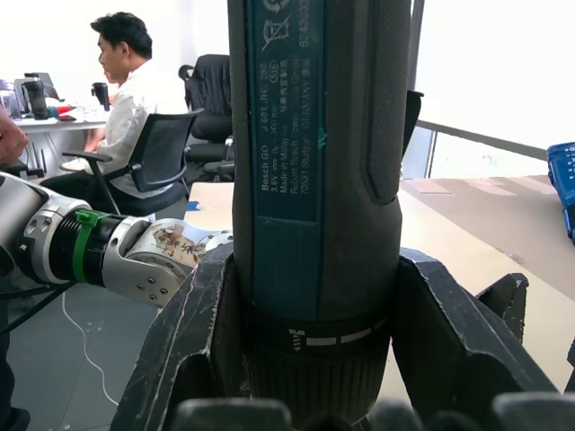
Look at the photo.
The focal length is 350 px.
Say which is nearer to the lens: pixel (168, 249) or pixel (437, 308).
pixel (437, 308)
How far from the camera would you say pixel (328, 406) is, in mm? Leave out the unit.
81
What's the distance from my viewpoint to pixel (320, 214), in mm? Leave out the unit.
65
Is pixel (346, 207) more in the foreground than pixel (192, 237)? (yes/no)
Yes
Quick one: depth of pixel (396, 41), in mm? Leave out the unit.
61
